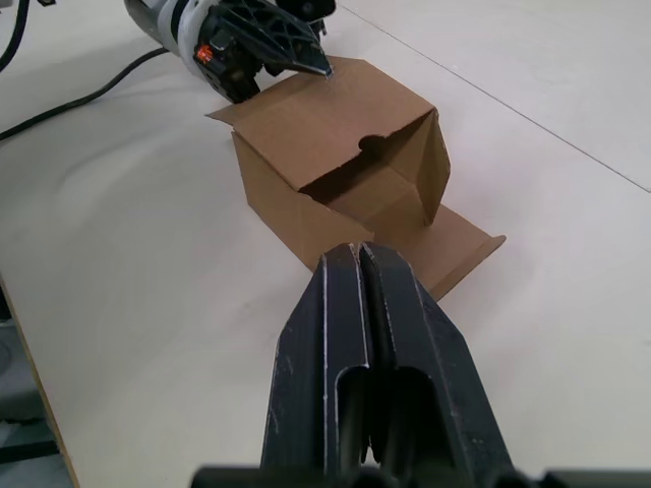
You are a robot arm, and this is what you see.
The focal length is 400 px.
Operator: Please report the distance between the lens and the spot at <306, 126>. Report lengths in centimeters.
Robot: 21.9 centimetres
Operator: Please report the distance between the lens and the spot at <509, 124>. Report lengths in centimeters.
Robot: 32.1 centimetres
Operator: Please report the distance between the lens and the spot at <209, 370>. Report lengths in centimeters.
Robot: 21.5 centimetres
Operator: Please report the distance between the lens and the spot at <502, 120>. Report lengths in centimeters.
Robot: 32.5 centimetres
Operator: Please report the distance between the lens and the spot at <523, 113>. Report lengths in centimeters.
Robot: 33.1 centimetres
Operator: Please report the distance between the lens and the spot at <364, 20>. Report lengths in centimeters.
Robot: 42.8 centimetres
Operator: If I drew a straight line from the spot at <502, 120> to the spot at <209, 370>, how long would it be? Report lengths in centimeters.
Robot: 28.8 centimetres
